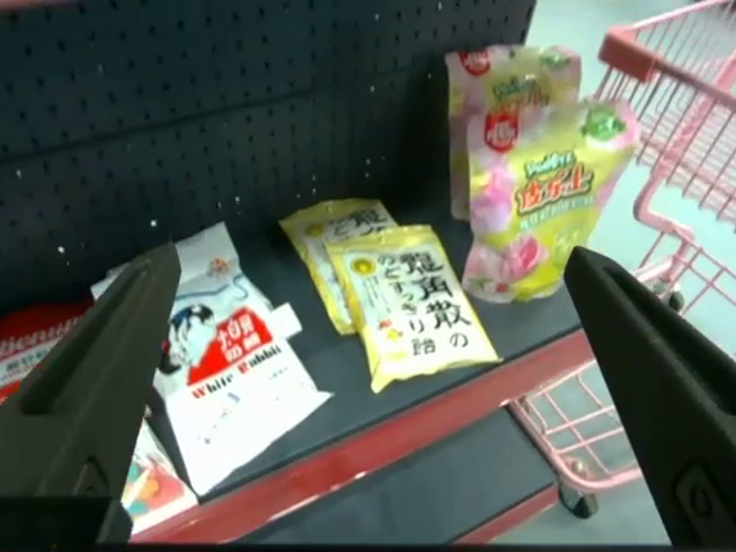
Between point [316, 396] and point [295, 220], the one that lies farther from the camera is point [295, 220].
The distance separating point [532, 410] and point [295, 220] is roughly 55.6 centimeters.
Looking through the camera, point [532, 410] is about 89.6 centimeters away.
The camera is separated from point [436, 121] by 64.1 centimeters.
